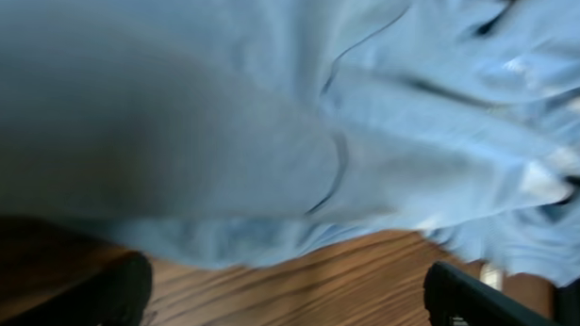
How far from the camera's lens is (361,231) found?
0.497 feet

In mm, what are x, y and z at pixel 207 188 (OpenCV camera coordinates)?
(-29, 9, 108)

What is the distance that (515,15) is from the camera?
0.587 feet

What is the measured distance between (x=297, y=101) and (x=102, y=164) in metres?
0.07

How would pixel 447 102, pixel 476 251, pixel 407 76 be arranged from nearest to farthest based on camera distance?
pixel 407 76 → pixel 447 102 → pixel 476 251

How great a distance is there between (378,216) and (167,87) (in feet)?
0.38

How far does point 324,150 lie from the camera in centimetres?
13.5

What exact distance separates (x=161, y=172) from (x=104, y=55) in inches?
1.51

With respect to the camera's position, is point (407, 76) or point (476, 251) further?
point (476, 251)

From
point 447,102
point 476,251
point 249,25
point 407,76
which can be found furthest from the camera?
point 476,251

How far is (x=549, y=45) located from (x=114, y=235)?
0.858 ft

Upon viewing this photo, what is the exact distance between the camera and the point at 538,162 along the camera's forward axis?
23.2cm

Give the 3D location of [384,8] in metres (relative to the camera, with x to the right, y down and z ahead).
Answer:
(0.045, -0.074, 0.147)

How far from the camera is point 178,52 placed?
9.9cm

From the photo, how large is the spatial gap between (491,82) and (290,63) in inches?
5.79

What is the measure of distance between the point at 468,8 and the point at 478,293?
0.17 m

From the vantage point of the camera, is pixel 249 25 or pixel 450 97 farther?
pixel 450 97

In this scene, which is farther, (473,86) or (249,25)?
(473,86)

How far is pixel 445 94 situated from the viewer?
0.18 meters

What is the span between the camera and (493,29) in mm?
183

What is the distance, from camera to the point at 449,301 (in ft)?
0.27

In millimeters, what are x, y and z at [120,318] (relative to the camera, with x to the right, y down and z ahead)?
(-46, 42, 82)

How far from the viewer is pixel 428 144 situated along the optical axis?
0.17 meters
